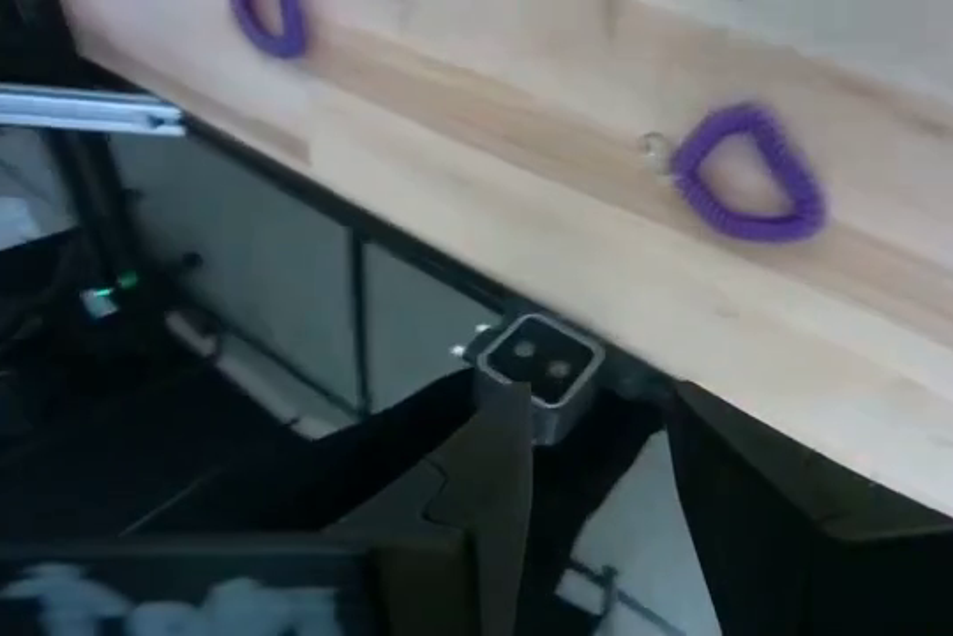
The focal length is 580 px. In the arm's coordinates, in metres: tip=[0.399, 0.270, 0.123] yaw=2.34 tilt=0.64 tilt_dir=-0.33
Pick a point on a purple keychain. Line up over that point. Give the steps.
Purple keychain: pixel (750, 172)
Where the gripper would land: (795, 190)
Gap right in the image: about -0.016 m
Gap up in the image: about 0.002 m
Image right, in the arm's axes = (cos(yaw), sin(yaw)) = (cos(2.34), sin(2.34)) = (-0.696, 0.718)
Image up, in the arm's axes = (-sin(yaw), cos(yaw)) = (-0.718, -0.696)
Move = gap right * image right + gap up * image up = -0.016 * (-0.696, 0.718) + 0.002 * (-0.718, -0.696) = (0.010, -0.013) m
Goal = tip + move = (0.399, 0.270) + (0.010, -0.013) = (0.409, 0.257) m
Length of the move = sqrt(0.010^2 + (-0.013)^2) = 0.016 m
Already lined up (within 0.02 m)? 0.016 < 0.02, so yes
